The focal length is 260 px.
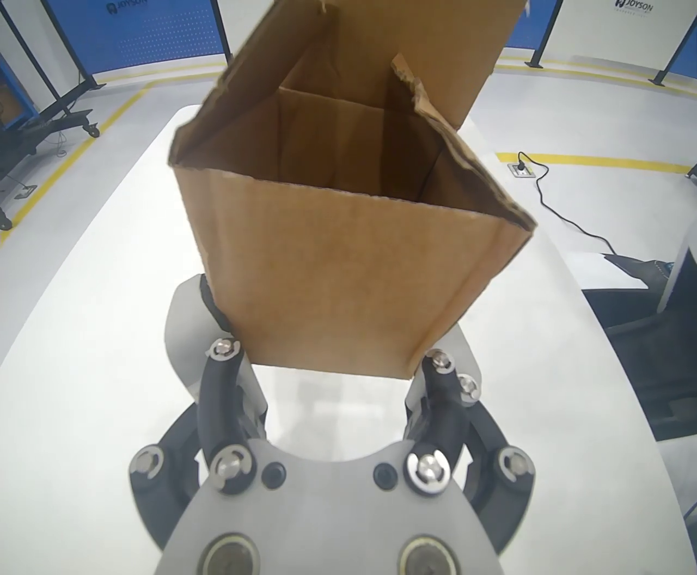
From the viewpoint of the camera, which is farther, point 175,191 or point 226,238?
point 175,191

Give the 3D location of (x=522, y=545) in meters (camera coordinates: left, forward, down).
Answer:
(-0.125, 0.155, 0.167)

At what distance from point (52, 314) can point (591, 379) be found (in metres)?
0.517

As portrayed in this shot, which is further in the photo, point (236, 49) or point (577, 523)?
point (236, 49)

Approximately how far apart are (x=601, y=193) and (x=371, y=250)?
189.6cm

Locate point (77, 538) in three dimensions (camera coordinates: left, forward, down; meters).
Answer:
(0.172, 0.150, 0.166)

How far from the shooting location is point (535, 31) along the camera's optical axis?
2.091 m

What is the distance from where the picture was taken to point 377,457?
6.1cm

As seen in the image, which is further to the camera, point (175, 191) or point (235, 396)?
point (175, 191)

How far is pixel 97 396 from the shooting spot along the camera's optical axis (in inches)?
8.02

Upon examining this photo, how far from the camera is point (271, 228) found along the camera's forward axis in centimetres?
6.2

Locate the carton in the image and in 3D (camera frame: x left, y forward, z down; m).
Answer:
[349, 271], at (-0.004, 0.069, -0.006)

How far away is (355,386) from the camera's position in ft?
0.703

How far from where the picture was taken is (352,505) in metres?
0.053

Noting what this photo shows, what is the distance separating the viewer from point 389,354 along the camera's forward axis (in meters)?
0.100

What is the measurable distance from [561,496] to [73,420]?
14.71 inches

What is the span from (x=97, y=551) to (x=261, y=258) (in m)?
0.238

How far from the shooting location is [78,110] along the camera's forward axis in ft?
7.301
